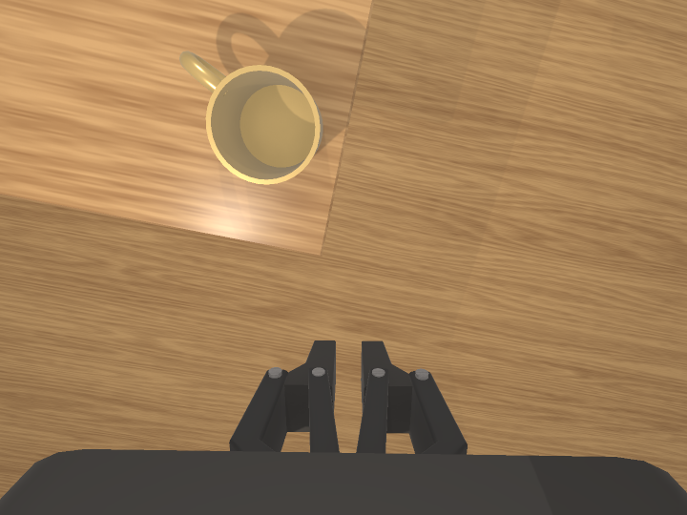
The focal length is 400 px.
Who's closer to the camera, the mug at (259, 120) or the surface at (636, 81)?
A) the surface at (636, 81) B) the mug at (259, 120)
B
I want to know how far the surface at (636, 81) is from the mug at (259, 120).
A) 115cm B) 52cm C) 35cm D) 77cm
A
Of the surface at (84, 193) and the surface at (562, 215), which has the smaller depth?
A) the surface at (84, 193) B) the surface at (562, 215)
A
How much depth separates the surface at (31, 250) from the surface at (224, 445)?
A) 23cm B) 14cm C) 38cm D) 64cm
A
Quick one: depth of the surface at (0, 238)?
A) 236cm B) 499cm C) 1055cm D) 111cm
D
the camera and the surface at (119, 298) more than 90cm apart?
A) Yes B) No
A
